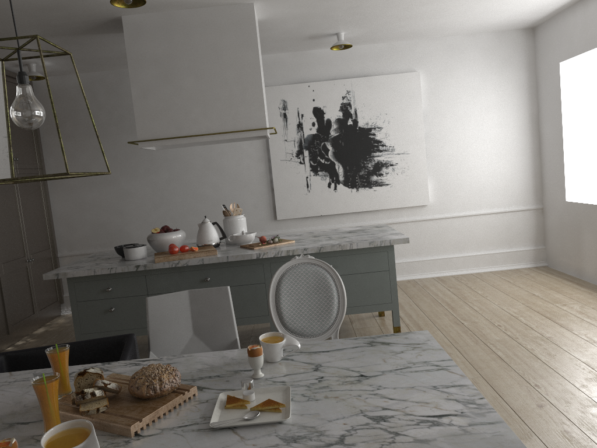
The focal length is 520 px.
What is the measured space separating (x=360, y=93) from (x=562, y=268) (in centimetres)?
259

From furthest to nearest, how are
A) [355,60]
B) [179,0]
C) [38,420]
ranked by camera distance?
[355,60]
[179,0]
[38,420]

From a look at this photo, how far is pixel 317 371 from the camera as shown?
1.64 m

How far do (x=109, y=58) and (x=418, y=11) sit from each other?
2687 millimetres

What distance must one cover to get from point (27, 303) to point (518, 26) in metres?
5.24

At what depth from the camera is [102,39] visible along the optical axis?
13.2ft

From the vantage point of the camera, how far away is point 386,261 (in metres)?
3.42

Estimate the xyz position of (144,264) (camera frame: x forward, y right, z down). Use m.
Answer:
(3.31, -0.99, 0.26)

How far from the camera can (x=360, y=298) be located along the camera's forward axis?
3.44 meters

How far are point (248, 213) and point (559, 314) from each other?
2931 millimetres

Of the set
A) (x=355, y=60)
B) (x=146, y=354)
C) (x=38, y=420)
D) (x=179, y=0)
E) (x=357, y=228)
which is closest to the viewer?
(x=38, y=420)

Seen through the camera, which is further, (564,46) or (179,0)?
(564,46)

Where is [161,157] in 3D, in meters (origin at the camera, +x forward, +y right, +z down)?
(5.18, -1.37, -0.67)

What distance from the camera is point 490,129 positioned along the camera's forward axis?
518 cm

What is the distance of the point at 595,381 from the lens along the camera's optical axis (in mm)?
2646

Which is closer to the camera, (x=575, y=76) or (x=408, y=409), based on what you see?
(x=408, y=409)

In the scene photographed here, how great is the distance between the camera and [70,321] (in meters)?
4.96

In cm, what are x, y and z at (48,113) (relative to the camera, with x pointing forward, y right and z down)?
(512, -247, -109)

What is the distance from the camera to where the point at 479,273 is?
17.3 feet

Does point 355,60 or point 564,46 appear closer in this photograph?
point 564,46

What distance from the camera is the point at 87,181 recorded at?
5192 mm

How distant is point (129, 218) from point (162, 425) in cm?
412

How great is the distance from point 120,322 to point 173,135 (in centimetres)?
131
